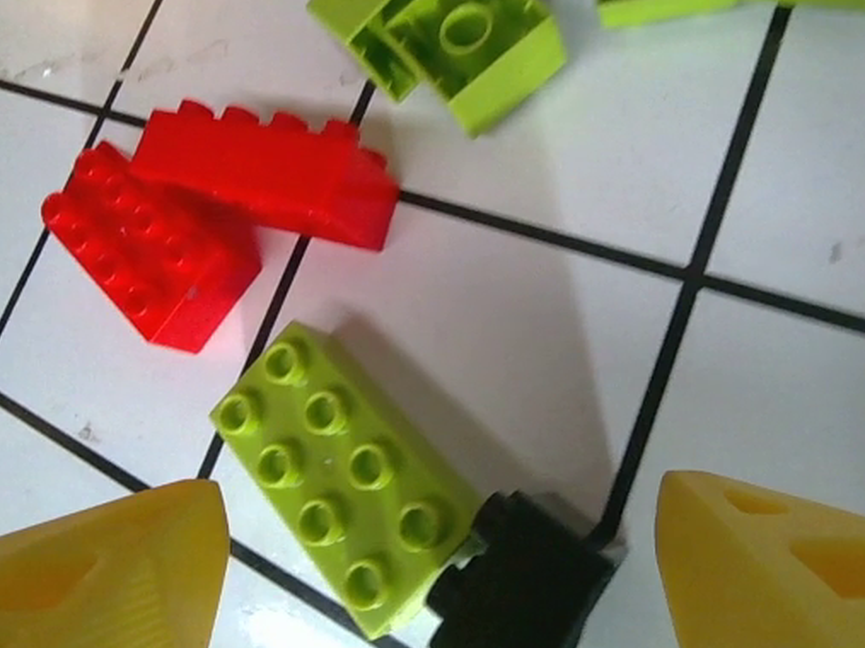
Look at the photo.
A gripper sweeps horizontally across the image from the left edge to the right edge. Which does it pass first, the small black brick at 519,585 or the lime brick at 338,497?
The lime brick.
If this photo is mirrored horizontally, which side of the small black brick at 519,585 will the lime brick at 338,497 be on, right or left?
Right.
